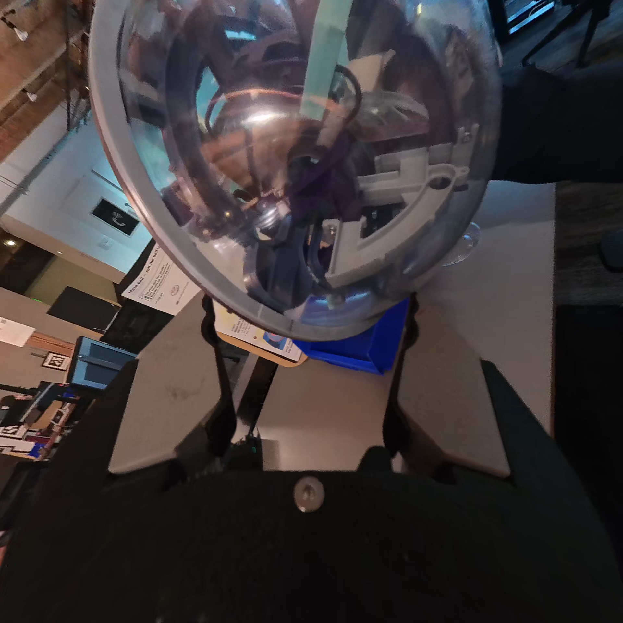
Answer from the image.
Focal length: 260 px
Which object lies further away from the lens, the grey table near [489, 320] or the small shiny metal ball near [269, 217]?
The grey table.
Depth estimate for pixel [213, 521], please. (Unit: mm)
46 millimetres.
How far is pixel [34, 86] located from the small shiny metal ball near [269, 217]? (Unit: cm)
735.5 centimetres.
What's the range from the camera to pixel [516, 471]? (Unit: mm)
57 millimetres.
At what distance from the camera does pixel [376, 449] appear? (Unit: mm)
60 millimetres.
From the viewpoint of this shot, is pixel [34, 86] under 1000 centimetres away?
Yes.
